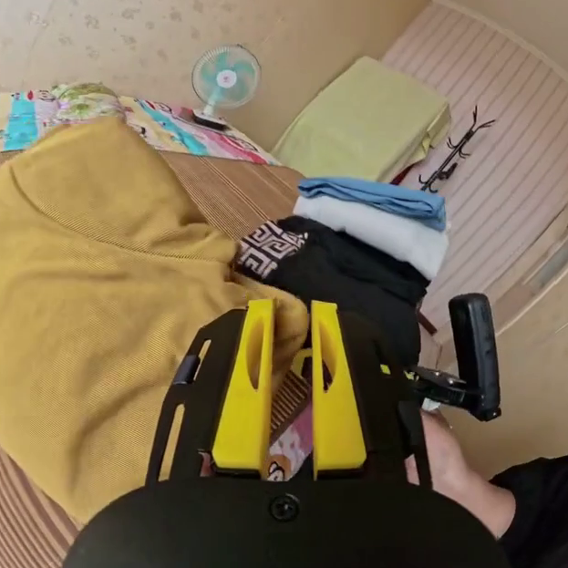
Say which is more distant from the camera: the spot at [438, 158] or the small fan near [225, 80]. the spot at [438, 158]
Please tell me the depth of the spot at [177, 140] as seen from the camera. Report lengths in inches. about 37.2 inches
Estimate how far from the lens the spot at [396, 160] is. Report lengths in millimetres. about 1872 millimetres
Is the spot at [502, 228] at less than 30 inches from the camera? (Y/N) N
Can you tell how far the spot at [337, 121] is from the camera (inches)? about 78.6 inches
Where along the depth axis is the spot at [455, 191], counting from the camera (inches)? about 82.0 inches
